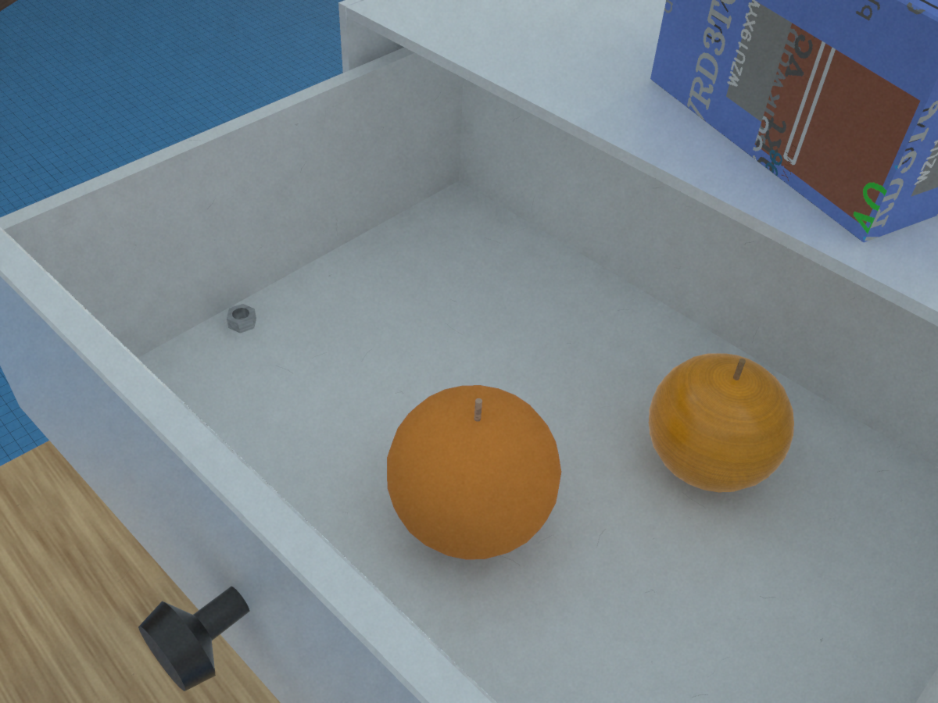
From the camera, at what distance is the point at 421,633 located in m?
0.213

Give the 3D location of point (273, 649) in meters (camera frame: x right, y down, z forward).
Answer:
(-0.062, 0.094, 0.284)

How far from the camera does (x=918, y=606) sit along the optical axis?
356 millimetres

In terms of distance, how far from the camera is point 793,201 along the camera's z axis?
1.086ft

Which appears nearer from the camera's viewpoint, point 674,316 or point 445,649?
point 445,649

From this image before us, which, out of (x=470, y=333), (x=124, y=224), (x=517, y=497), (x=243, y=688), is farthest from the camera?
(x=243, y=688)

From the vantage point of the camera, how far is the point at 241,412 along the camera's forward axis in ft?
1.352

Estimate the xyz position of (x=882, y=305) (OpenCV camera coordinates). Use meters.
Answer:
(0.177, -0.020, 0.384)

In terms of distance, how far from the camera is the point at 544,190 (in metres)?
0.499

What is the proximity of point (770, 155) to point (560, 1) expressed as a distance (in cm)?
15.8

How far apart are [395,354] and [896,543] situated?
0.239 m

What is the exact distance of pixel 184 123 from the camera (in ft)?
7.774

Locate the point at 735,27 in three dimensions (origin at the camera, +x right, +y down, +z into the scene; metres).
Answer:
(0.100, -0.121, 0.336)

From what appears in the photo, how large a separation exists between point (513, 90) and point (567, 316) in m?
0.131

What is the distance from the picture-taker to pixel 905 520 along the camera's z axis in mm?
385

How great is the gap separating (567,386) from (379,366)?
92 millimetres

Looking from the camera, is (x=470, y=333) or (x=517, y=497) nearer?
(x=517, y=497)

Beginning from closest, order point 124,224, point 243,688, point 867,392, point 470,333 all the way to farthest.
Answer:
point 124,224 → point 867,392 → point 470,333 → point 243,688

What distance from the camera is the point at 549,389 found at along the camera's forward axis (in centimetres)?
43.0

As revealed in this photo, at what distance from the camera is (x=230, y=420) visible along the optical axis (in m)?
0.408

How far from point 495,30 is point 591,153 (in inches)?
3.20

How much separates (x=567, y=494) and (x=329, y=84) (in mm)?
226
